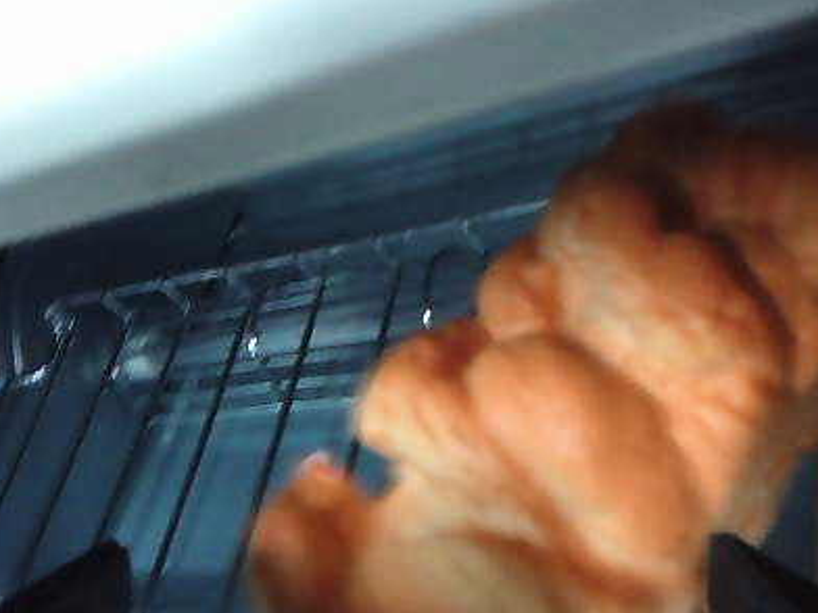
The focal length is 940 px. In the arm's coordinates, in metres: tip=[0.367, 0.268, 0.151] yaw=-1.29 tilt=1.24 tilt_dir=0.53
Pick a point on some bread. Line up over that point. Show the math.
Bread: pixel (610, 451)
Going straight down, the gripper lands at: (425, 568)
Gap right in the picture ~ 0.030 m
Gap up in the picture ~ 0.005 m
Picture right, in the arm's axes = (cos(yaw), sin(yaw)) = (cos(-1.29), sin(-1.29)) = (0.277, -0.961)
Picture up, in the arm's axes = (-sin(yaw), cos(yaw)) = (0.961, 0.277)
Move = gap right * picture right + gap up * picture up = 0.030 * (0.277, -0.961) + 0.005 * (0.961, 0.277) = (0.013, -0.027) m
Goal = tip + move = (0.367, 0.268) + (0.013, -0.027) = (0.380, 0.241) m
Distance to move = sqrt(0.013**2 + (-0.027)**2) = 0.030 m
Lined up to begin with (within 0.02 m)? 0.030 >= 0.02, so no
